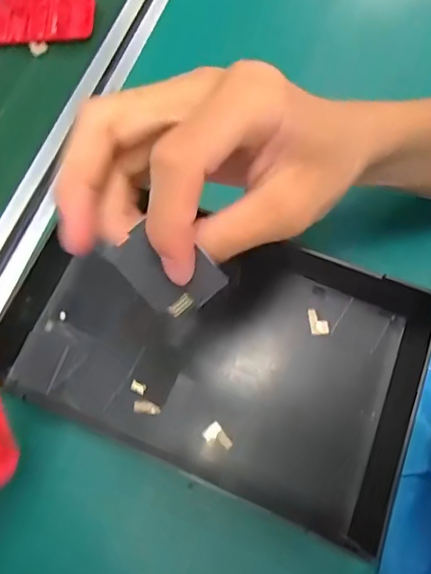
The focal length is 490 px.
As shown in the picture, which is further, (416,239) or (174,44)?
(174,44)

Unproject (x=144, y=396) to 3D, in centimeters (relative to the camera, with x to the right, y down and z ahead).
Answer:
(-4.9, 7.4, 34.0)

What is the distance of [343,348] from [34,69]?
368 mm

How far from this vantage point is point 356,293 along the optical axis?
36.5 cm

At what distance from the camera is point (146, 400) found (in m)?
0.339

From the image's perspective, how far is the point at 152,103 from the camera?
0.618 feet

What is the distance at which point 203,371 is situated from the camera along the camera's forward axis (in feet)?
1.161

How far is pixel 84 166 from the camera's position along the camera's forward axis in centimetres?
18.1

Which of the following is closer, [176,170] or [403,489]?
[176,170]

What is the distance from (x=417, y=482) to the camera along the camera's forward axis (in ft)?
1.301

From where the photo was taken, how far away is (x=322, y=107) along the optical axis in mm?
223

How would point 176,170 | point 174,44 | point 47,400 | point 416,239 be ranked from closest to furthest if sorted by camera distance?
1. point 176,170
2. point 47,400
3. point 416,239
4. point 174,44

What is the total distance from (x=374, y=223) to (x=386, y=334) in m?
0.092

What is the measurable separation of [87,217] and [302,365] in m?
0.223

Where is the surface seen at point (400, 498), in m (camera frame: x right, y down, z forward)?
(0.143, 0.163, 0.400)

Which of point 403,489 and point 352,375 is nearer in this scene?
point 352,375

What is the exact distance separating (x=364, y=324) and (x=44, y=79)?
35.9 centimetres

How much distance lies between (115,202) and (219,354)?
182 millimetres

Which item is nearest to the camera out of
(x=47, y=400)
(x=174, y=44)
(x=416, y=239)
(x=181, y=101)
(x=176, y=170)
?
(x=176, y=170)

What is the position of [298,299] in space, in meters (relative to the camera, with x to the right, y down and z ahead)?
(0.061, 0.008, 0.366)

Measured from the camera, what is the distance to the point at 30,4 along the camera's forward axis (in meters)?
0.446

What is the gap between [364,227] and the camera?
394 millimetres
